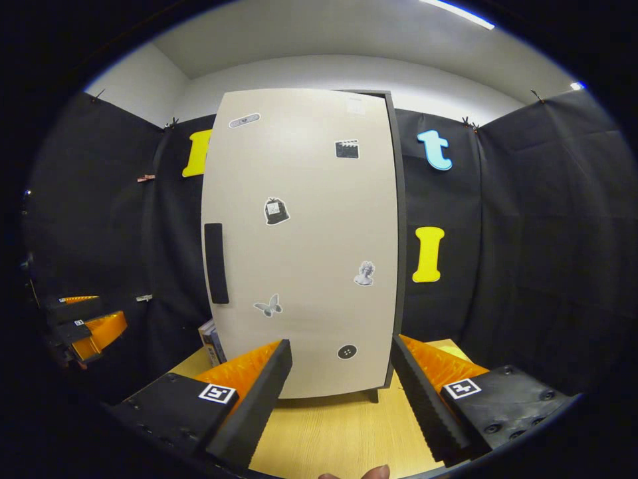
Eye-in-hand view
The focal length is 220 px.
farther one between pixel column 515, row 227 and pixel column 391, row 105:
pixel column 515, row 227
pixel column 499, row 203 depth (from camera) (centimeters):
79.8
3D distance between pixel column 391, row 105 and pixel column 441, row 247 (centimeters):
85.9
estimated depth of pixel column 189, row 138 (centimeters):
74.3
pixel column 441, row 247 depth value (centimeters):
97.6
pixel column 447, row 136 depth value (centimeters):
92.3
3D distance between pixel column 174, row 229 and pixel column 499, row 203 (centimeters):
153.1
pixel column 447, row 136 to pixel column 515, row 227 dist (centimeters):
68.0
